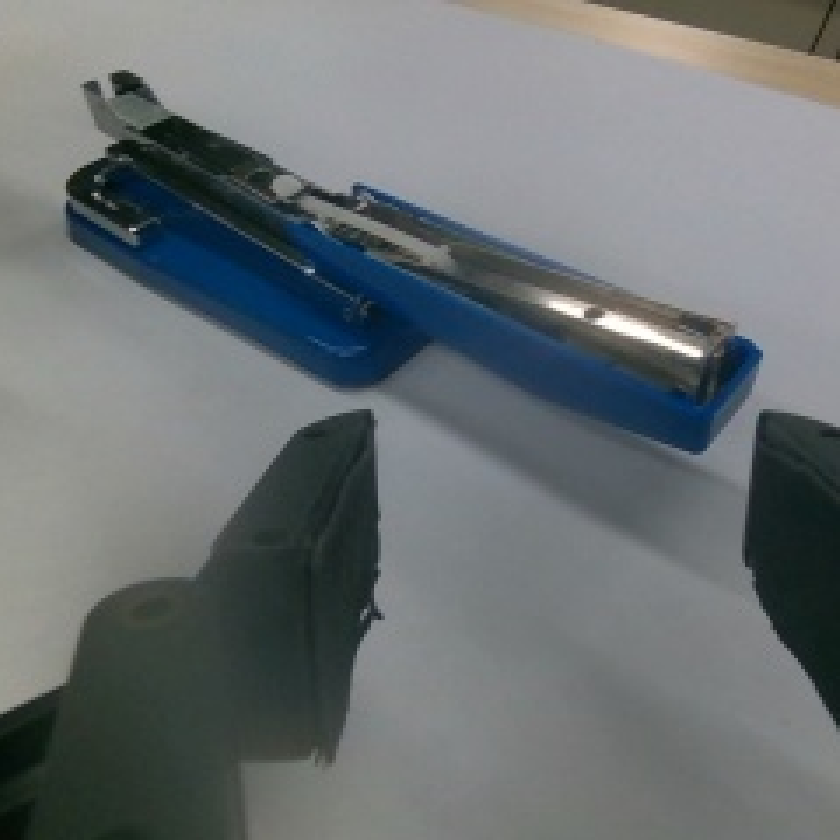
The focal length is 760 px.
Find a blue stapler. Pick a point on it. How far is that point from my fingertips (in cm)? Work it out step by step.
Where the fingertips would meet: pixel (556, 463), depth ≈ 11.2 cm
Blue stapler: pixel (341, 274), depth ≈ 18.4 cm
Forward = object depth - fingertip depth = 18.4 - 11.2 = 7.2 cm
Right of the fingertips ≈ -4.6 cm
Down from the fingertips ≈ -4.1 cm
Straight-line distance = √(forward² + right² + down²) = √(7.2² + (-4.6)² + (-4.1)²) = 9.5 cm
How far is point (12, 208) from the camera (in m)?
0.253
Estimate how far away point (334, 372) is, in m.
0.188
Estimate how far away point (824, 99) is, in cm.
35.1
